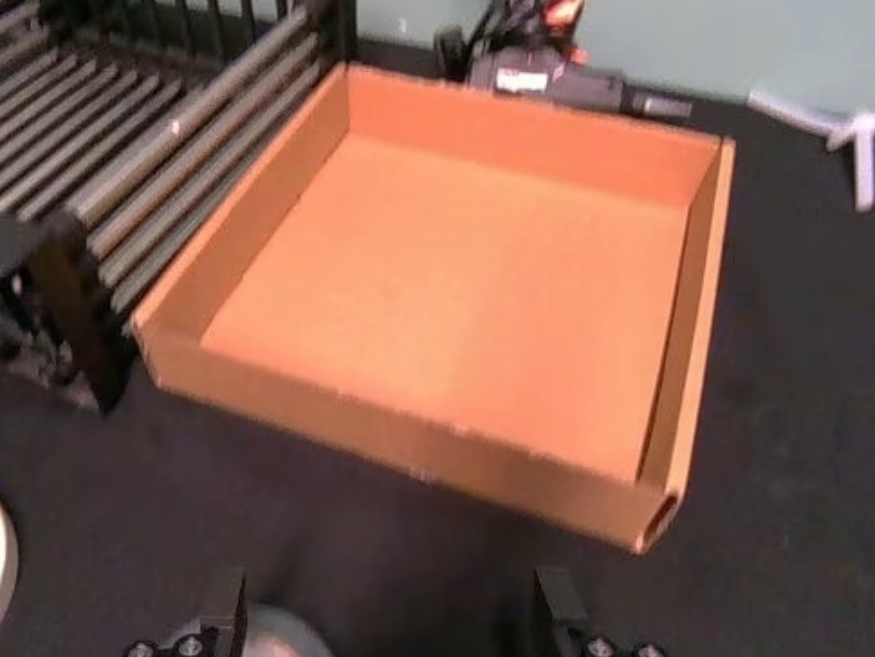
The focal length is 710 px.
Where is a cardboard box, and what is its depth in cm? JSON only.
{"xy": [455, 284], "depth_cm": 32.9}
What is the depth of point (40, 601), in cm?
23.8
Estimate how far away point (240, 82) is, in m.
0.306
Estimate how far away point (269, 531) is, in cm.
25.3
